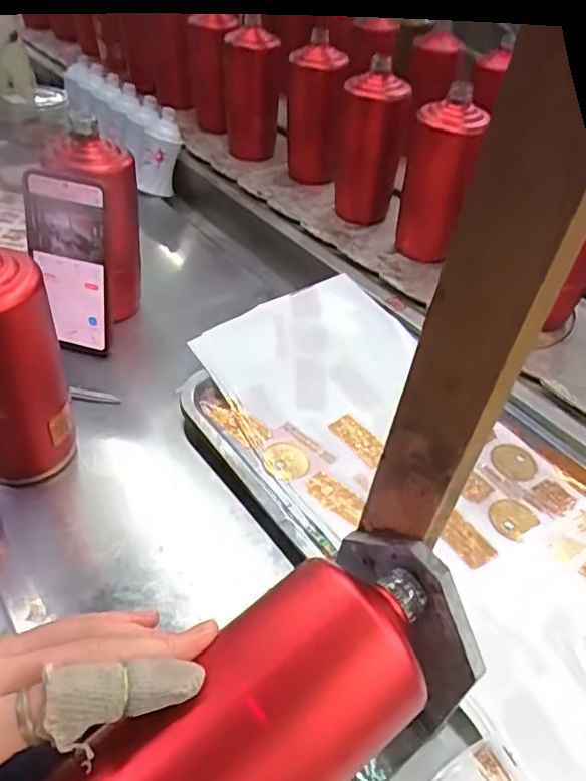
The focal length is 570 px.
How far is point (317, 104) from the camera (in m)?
0.826
